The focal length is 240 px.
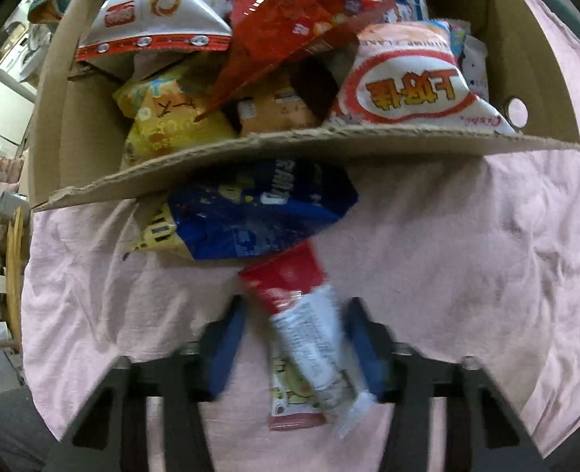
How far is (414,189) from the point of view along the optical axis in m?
0.123

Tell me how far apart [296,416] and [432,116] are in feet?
0.523

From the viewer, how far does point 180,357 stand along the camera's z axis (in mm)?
69

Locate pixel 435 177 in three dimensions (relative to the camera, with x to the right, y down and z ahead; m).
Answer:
(0.087, -0.035, 0.123)

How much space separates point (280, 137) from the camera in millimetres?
75

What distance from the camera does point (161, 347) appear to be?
0.391 ft

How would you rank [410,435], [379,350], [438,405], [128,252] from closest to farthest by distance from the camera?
1. [410,435]
2. [379,350]
3. [438,405]
4. [128,252]

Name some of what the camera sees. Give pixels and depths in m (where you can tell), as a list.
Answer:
- cardboard box [77, 118]
- blue snack bag [254, 212]
- small flat packet [289, 401]: 0.106 m

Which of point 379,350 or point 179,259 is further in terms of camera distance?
point 179,259

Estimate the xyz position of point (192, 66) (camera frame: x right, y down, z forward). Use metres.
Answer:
(-0.059, -0.102, 0.111)

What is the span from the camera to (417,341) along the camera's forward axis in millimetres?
108

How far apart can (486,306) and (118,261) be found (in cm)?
23.2

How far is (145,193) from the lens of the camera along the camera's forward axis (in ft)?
0.420

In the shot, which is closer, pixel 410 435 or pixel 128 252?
pixel 410 435

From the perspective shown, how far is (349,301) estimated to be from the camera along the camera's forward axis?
0.369 feet

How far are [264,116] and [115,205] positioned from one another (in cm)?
12.1

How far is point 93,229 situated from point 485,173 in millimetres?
283

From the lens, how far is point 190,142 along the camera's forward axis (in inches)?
4.76
